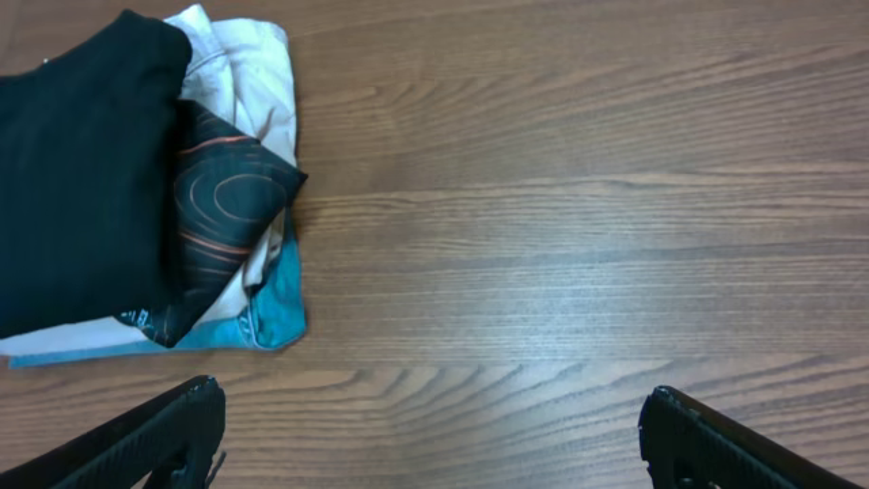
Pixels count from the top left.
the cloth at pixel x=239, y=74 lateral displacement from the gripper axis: left: 18.2 cm
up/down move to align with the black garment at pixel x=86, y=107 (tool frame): up: 2.9 cm
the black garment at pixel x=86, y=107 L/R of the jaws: left
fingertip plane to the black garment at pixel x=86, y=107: 21.1 cm
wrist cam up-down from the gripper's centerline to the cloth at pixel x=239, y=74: up: 3.6 cm
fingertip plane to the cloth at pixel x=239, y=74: 36.2 cm
